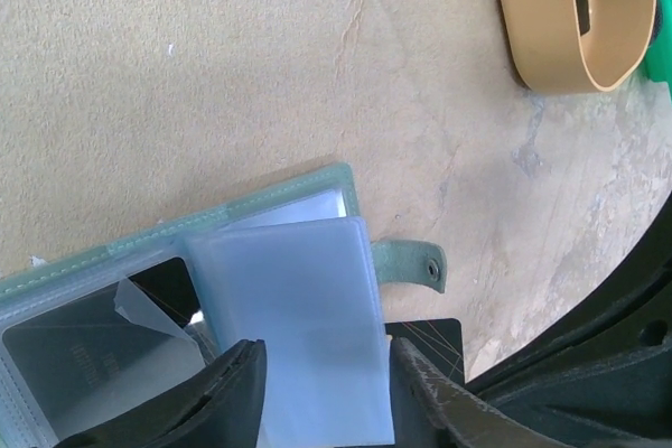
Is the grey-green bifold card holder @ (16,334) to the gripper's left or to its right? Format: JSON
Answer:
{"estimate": "left"}
